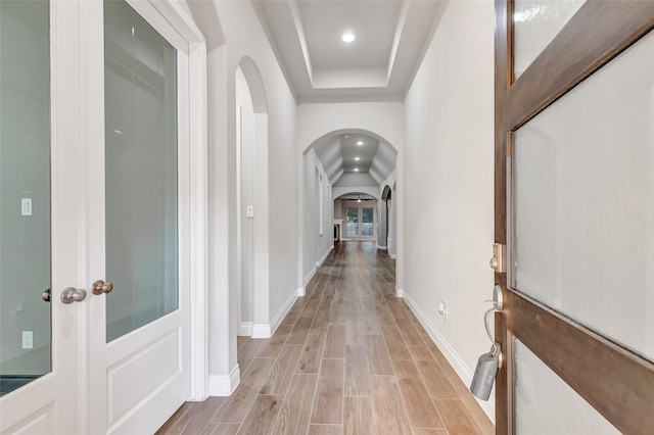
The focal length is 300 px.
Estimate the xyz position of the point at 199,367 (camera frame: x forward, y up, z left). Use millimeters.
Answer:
(1825, -913, 776)

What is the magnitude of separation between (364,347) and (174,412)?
1537 millimetres

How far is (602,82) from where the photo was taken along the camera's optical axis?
553 millimetres

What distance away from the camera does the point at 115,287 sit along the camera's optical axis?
1319 millimetres

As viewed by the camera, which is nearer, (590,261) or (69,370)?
(590,261)

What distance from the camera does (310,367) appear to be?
230cm

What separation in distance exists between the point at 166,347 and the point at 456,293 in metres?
1.92

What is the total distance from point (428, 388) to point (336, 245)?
11.9m

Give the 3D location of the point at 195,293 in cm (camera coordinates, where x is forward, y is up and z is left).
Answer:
(181, -46, 79)

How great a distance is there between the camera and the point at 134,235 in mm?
1438

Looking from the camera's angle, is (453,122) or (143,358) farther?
(453,122)

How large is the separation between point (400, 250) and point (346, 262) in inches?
150

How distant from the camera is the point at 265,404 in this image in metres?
1.82

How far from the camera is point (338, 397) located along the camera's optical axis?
189 centimetres

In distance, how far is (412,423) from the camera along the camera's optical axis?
1.65 meters

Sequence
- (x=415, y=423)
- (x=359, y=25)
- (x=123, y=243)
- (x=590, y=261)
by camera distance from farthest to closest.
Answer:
(x=359, y=25) > (x=415, y=423) > (x=123, y=243) > (x=590, y=261)

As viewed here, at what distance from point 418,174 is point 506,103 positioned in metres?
2.56

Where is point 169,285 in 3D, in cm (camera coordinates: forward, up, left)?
(168, -38, 89)

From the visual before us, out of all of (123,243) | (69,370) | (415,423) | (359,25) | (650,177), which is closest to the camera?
(650,177)

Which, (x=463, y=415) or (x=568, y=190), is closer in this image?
(x=568, y=190)

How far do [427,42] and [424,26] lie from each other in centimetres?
18

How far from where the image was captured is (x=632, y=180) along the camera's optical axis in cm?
51

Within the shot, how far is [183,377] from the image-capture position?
176cm
